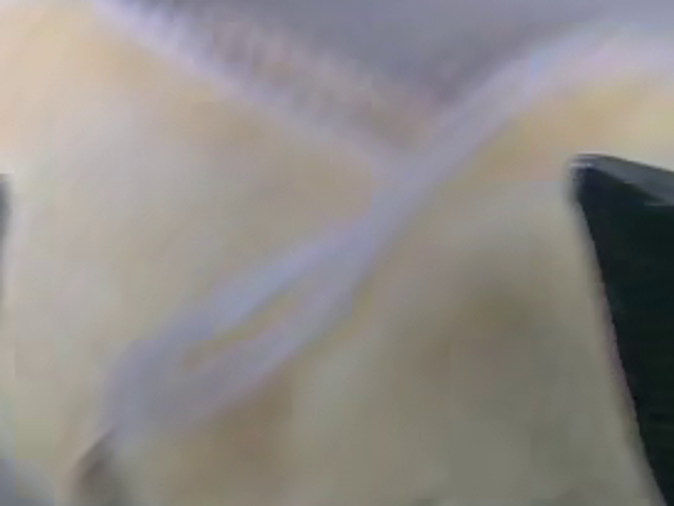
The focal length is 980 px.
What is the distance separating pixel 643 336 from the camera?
0.314ft

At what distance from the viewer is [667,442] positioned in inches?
3.59

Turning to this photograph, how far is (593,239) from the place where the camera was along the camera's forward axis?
0.346ft

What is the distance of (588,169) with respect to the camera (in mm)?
106
